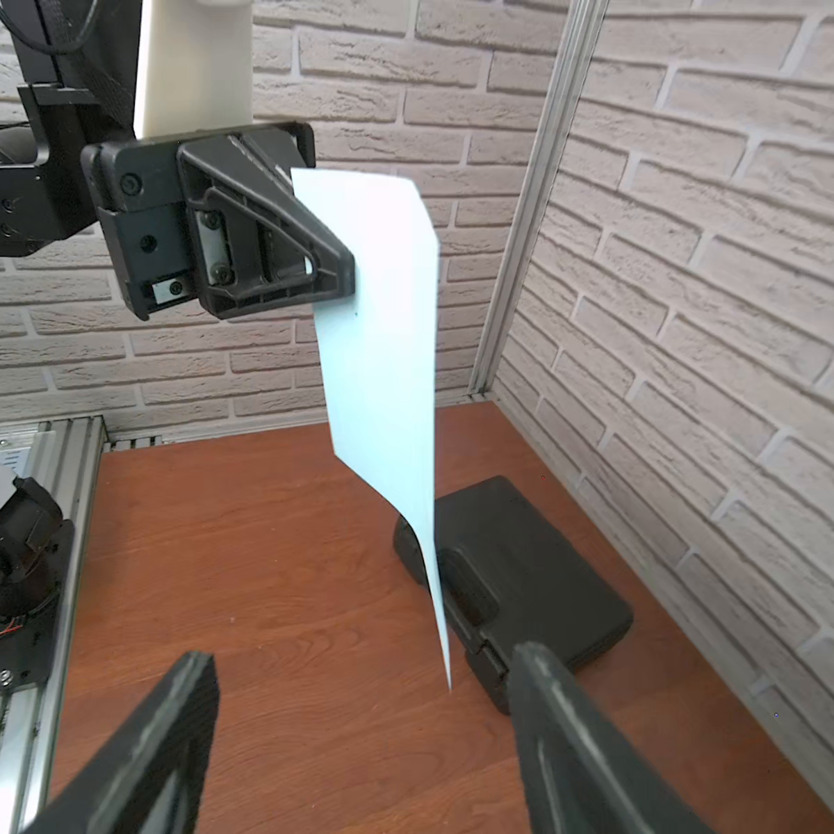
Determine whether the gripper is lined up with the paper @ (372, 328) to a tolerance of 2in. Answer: Yes
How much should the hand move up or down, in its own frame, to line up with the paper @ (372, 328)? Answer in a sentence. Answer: In gripper coordinates, the vertical correction needed to align with the paper @ (372, 328) is 1.4in up.
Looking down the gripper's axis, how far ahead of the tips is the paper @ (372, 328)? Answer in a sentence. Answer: Depth-wise, along the approach, the paper @ (372, 328) lies in front of the fingers by 4.2in.
